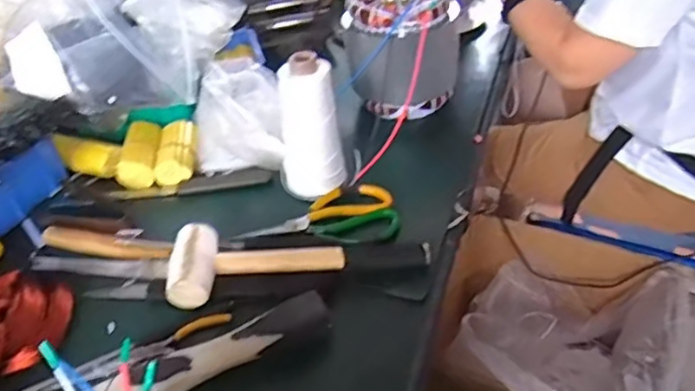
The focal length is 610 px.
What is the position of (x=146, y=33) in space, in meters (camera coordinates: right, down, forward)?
(-0.282, -0.227, 0.840)

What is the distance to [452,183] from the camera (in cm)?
89.7

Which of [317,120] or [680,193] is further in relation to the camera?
[680,193]

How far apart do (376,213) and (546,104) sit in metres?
0.75

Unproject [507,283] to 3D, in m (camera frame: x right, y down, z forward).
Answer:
(0.311, 0.172, 1.192)

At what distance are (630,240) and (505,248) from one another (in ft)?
0.72

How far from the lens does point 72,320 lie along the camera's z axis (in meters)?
0.63

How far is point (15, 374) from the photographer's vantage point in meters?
0.60

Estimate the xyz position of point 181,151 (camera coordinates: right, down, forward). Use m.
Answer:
(-0.218, -0.059, 0.795)

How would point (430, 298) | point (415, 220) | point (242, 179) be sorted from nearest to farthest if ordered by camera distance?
point (430, 298) → point (242, 179) → point (415, 220)

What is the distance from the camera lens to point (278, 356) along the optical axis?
0.55 metres

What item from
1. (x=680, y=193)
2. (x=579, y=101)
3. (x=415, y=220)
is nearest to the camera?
(x=415, y=220)

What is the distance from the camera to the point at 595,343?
114.6 centimetres

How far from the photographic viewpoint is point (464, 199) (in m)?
0.73

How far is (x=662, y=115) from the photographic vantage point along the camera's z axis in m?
0.93

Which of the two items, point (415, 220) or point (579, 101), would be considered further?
point (579, 101)

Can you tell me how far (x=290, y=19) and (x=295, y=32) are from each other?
0.109ft

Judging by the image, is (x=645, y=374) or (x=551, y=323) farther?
(x=551, y=323)

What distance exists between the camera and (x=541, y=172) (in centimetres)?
112.7

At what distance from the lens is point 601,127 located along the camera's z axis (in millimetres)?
1051

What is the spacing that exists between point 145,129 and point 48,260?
8.98 inches

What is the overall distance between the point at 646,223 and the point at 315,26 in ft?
2.22

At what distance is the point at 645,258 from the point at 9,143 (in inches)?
39.16
